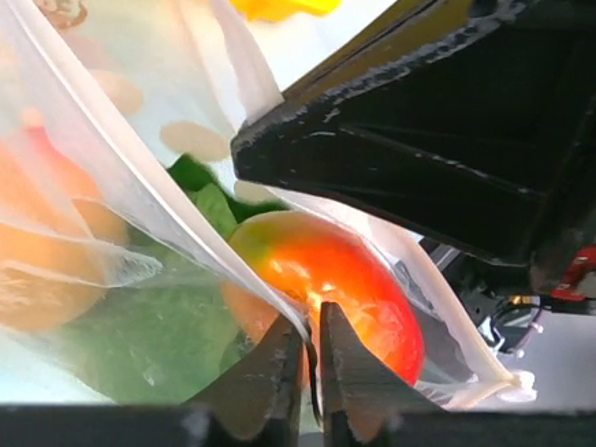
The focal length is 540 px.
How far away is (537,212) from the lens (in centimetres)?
11.8

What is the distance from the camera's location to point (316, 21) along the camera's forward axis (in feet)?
1.478

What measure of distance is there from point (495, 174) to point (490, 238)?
17 millimetres

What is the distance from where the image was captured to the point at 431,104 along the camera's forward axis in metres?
0.112

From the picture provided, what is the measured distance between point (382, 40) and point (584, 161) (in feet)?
0.159

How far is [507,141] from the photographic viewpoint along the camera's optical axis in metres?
0.112

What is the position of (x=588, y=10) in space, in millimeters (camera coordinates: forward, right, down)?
(90, 49, -36)

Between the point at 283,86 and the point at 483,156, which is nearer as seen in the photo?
the point at 483,156

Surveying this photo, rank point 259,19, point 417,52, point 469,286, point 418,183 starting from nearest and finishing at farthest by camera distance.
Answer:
point 417,52 < point 418,183 < point 259,19 < point 469,286

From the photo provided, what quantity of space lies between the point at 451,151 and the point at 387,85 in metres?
0.021

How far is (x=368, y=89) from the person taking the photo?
114 millimetres

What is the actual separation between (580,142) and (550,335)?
1.891 feet

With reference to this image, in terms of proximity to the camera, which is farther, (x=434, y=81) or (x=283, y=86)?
(x=283, y=86)

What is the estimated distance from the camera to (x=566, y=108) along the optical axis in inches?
3.95

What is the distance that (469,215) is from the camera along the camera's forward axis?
4.93 inches

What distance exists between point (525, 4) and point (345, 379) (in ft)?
0.236

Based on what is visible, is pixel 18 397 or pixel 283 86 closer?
pixel 18 397

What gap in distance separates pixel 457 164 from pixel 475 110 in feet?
0.045

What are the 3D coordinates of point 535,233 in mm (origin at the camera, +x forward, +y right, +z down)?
(121, 55, 2)

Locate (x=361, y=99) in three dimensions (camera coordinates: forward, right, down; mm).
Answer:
(116, 14, -27)

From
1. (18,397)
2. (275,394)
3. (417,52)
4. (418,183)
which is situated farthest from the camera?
(18,397)

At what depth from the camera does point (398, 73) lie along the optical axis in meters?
0.109

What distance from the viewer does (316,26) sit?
0.450m
